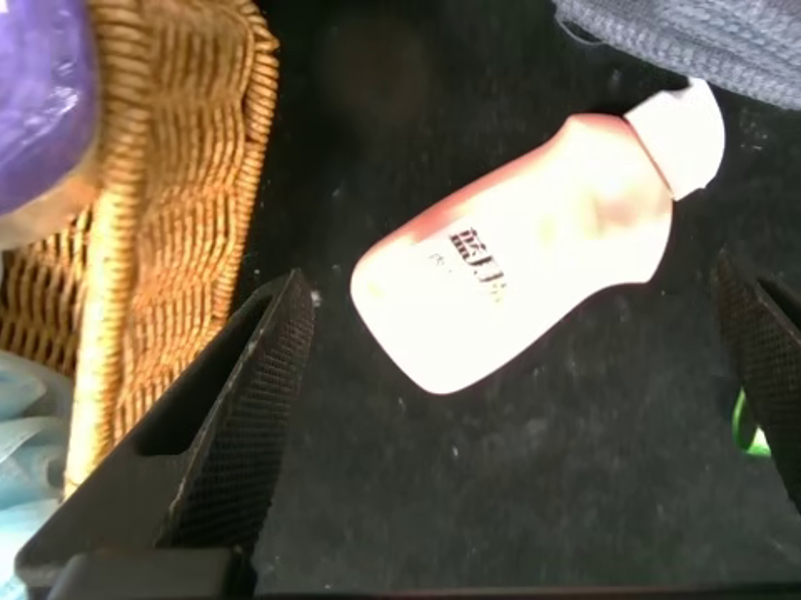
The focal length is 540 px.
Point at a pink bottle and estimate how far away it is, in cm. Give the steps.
Location: (518, 250)
Endpoints: (381, 346), (723, 125)
Size in the image = sqrt((723 - 381)^2 + (346 - 125)^2) = 407 px
Physical size: about 11.3 cm
Distance from the camera = focal length * physical size / size in the image = 540 * 11.3 / 407 = 15.0 cm
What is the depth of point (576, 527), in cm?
21.0
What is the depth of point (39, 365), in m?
0.19
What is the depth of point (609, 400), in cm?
19.1
